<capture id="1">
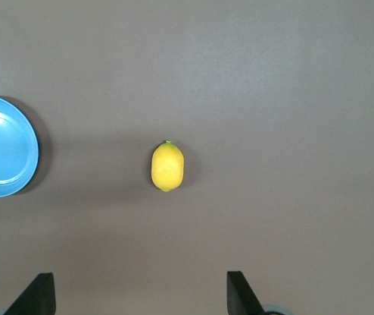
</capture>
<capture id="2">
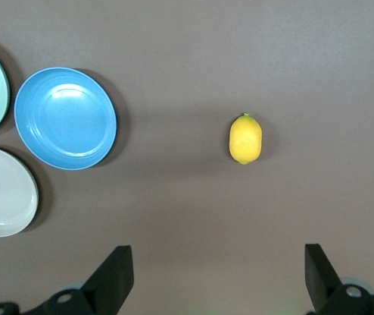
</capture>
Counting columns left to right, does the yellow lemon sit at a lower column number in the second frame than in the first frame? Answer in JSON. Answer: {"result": "no"}
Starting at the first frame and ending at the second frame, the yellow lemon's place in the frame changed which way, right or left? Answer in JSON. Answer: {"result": "right"}
